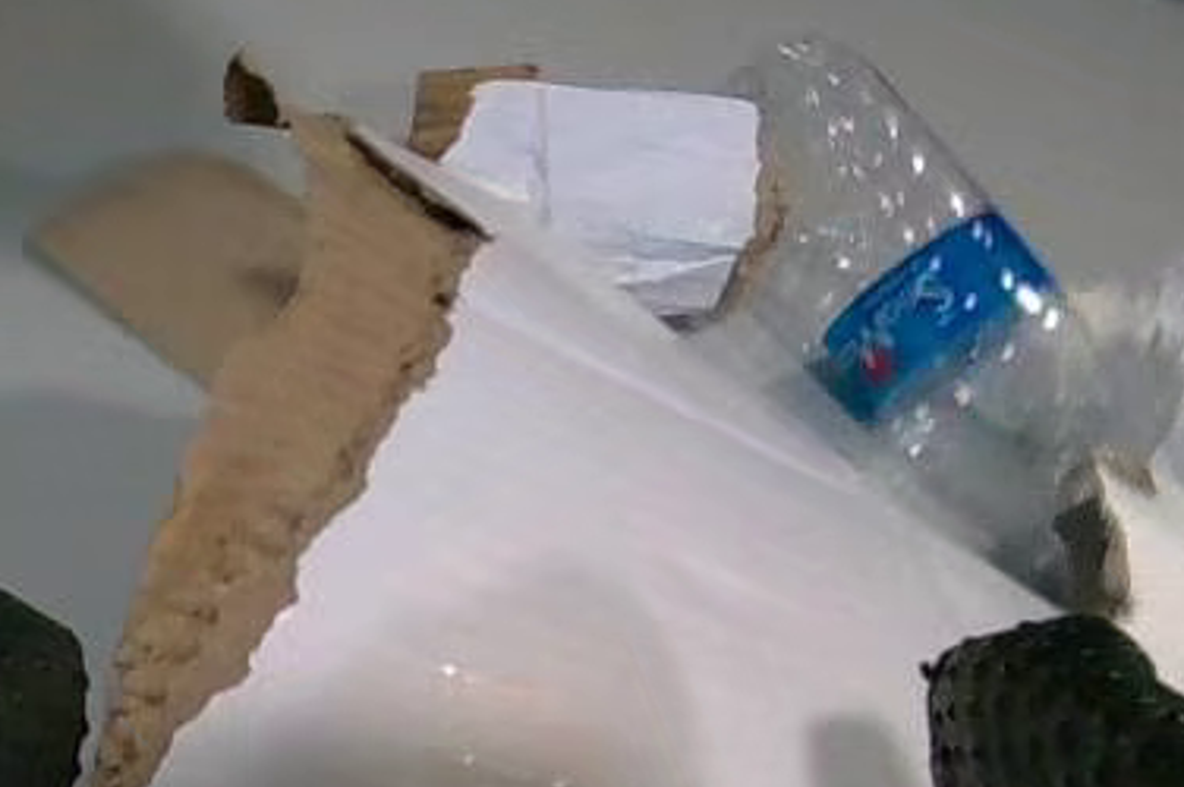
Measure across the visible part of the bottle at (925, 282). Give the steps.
Actual size ≈ 5.4 cm
Edges: (835, 397), (988, 205)
Size in the image = √((988 - 835)² + (397 - 205)²) = 246 px
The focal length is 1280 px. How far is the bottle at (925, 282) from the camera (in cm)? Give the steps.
Depth = focal length · actual size / size in the image = 1280 · 5.4 / 246 = 28.1 cm
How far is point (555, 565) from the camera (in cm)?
12.1
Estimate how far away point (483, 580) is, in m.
0.115
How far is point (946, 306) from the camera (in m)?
0.281
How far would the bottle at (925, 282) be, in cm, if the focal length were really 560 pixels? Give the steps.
Depth = focal length · actual size / size in the image = 560 · 5.4 / 246 = 12.3 cm
